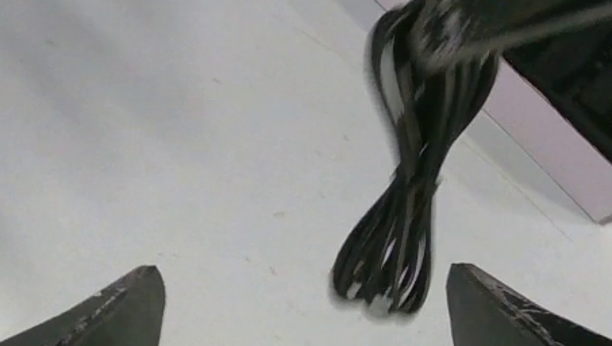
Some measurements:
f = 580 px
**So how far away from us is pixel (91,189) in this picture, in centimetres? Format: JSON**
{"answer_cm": 39.1}

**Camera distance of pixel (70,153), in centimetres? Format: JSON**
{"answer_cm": 40.0}

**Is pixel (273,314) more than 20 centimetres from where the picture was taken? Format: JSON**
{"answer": true}

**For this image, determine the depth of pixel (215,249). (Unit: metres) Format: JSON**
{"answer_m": 0.376}

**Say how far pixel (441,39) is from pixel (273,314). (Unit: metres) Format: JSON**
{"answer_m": 0.241}

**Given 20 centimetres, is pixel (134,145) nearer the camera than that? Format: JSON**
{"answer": false}

